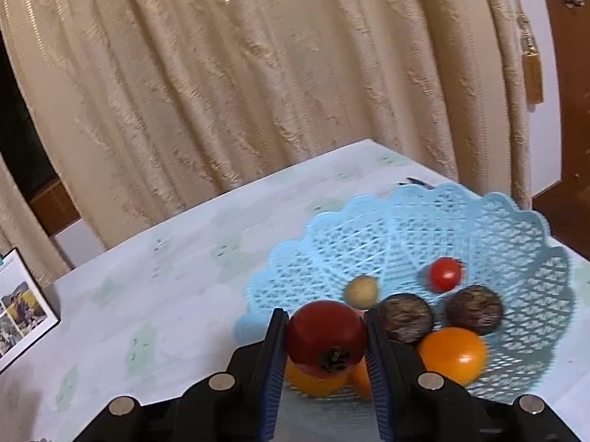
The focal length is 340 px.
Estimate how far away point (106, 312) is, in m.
0.376
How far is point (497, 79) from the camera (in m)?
0.723
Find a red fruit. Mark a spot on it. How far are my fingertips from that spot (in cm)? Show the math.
Where the fingertips would meet: pixel (326, 328), depth ≈ 12.9 cm
Red fruit: pixel (325, 339), depth ≈ 10.2 cm
Ahead = object depth - fingertip depth = 10.2 - 12.9 = -2.7 cm
Right of the fingertips ≈ -0.1 cm
Down from the fingertips ≈ -0.4 cm
Distance = √(ahead² + right² + down²) = √((-2.7)² + (-0.1)² + (-0.4)²) = 2.7 cm
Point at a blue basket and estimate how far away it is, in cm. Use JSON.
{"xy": [391, 238], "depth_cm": 28.3}
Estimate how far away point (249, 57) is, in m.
0.588
